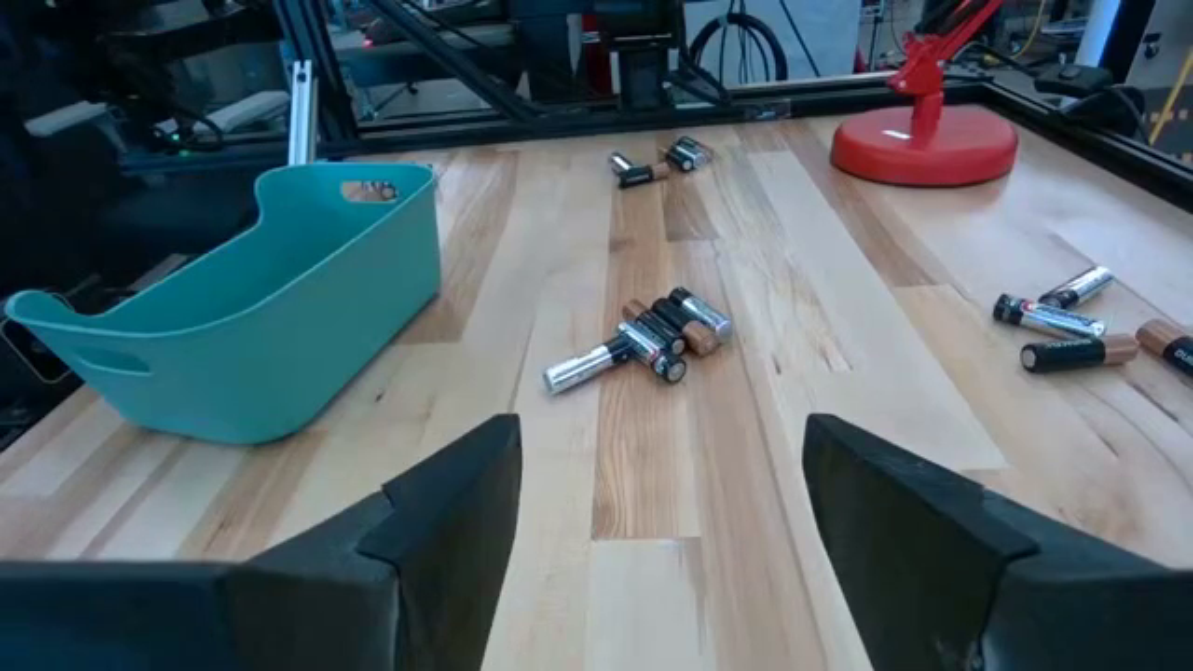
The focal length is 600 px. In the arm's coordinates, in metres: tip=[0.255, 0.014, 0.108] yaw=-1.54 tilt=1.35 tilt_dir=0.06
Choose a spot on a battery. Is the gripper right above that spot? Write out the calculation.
Battery: at (1050, 319)
Going straight down, the gripper lands: below the picture
Error right in the picture ≈ 0.213 m
Error up in the picture ≈ 0.190 m
Picture right, in the arm's axes = (cos(yaw), sin(yaw)) = (cos(-1.54), sin(-1.54)) = (0.031, -1.000)
Picture up, in the arm's axes = (-sin(yaw), cos(yaw)) = (1.000, 0.031)
Move = error right × picture right + error up × picture up = 0.213 × (0.031, -1.000) + 0.190 × (1.000, 0.031) = (0.197, -0.207) m
New position = tip + move = (0.255, 0.014) + (0.197, -0.207) = (0.452, -0.193) m
Distance to move = √(0.197² + (-0.207)²) = 0.286 m
Lined up (within 0.02 m)? 0.286 ≥ 0.02, so no
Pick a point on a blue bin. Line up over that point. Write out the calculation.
Blue bin: at (226, 353)
Going straight down, the gripper lands: below the picture
Error right in the picture ≈ -0.182 m
Error up in the picture ≈ 0.134 m
Picture right, in the arm's axes = (cos(yaw), sin(yaw)) = (cos(-1.54), sin(-1.54)) = (0.031, -1.000)
Picture up, in the arm's axes = (-sin(yaw), cos(yaw)) = (1.000, 0.031)
Move = error right × picture right + error up × picture up = -0.182 × (0.031, -1.000) + 0.134 × (1.000, 0.031) = (0.128, 0.186) m
New position = tip + move = (0.255, 0.014) + (0.128, 0.186) = (0.383, 0.200) m
Distance to move = √(0.128² + 0.186²) = 0.226 m
Already lined up (within 0.02 m)? 0.226 ≥ 0.02, so no
